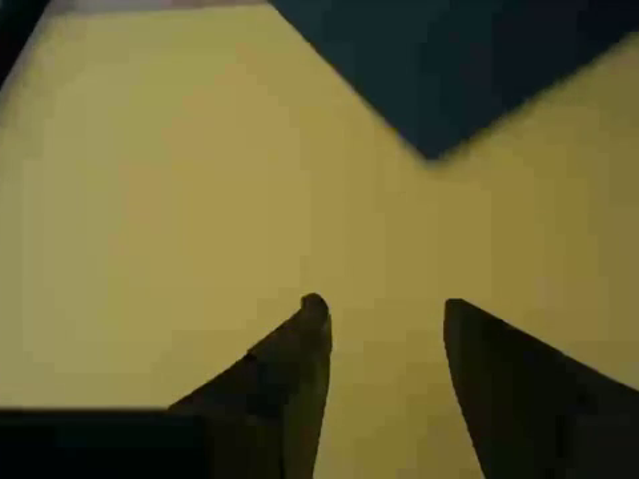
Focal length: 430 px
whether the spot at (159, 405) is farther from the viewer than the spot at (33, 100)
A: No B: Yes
A
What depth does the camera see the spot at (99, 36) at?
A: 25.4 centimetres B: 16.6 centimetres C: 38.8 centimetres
A
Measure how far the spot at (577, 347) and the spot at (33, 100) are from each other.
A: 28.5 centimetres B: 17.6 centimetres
A
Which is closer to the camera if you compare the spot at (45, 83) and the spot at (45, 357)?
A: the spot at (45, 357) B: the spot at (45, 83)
A
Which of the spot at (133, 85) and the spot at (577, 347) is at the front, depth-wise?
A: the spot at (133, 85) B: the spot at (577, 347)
B
